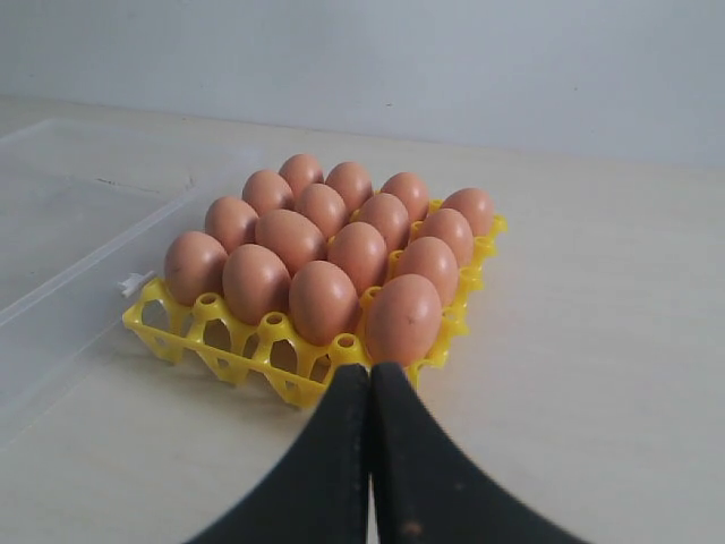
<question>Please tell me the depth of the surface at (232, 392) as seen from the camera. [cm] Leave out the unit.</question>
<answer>34.9</answer>
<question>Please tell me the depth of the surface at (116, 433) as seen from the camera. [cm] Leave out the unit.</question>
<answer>32.3</answer>
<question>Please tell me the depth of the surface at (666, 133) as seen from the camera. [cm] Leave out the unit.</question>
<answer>63.4</answer>
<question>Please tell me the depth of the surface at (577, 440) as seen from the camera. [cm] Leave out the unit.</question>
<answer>32.6</answer>
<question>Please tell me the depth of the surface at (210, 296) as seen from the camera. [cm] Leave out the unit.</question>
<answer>35.5</answer>
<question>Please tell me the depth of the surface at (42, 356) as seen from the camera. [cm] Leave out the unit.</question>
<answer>33.4</answer>
